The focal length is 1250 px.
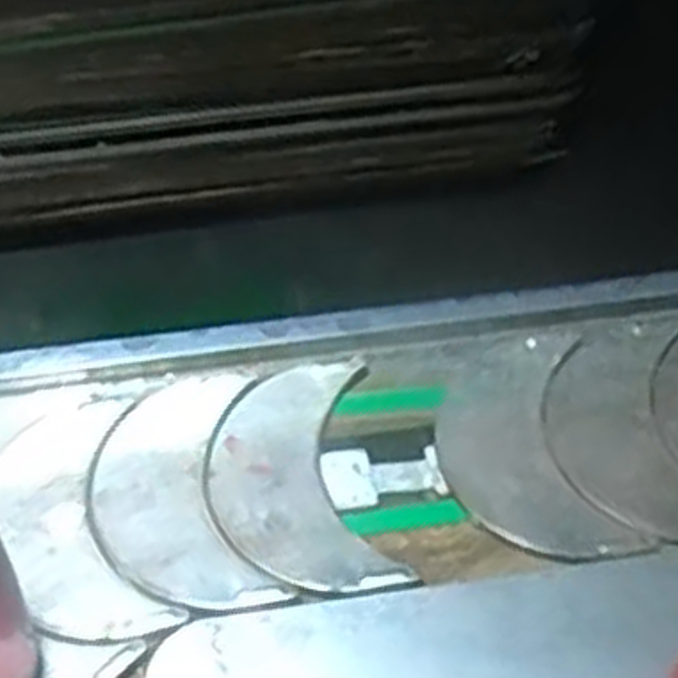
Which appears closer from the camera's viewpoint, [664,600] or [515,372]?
[664,600]

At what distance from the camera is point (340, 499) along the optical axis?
80.6 centimetres

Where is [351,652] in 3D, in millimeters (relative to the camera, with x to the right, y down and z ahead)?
(8, 183, 717)

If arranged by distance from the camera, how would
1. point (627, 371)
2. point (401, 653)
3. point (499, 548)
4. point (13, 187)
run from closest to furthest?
point (401, 653) → point (499, 548) → point (627, 371) → point (13, 187)

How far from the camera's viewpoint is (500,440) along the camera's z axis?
2.736 feet

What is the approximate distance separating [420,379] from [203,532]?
0.192 m

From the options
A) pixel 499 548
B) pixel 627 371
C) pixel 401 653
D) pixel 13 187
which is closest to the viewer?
pixel 401 653

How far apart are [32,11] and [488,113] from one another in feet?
2.075

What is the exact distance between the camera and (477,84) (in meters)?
1.757

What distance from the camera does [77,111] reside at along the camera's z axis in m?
1.620

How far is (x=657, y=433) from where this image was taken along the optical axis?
84.6 centimetres

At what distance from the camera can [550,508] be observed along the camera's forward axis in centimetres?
80.2

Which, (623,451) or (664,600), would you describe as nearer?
(664,600)

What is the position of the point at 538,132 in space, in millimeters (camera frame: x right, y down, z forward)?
(284, -292, 1841)

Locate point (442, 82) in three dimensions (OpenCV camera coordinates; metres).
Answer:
(0.139, -0.344, 1.748)

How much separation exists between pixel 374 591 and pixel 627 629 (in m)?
0.152

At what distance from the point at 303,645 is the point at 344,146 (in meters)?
1.147

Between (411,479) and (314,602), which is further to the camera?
(411,479)

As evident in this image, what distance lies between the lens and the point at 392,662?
0.715 meters

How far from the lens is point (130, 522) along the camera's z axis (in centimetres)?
79.0

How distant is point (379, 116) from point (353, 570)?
1.089 m

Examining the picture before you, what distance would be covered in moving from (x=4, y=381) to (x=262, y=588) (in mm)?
239

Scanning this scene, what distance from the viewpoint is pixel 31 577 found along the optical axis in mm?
756
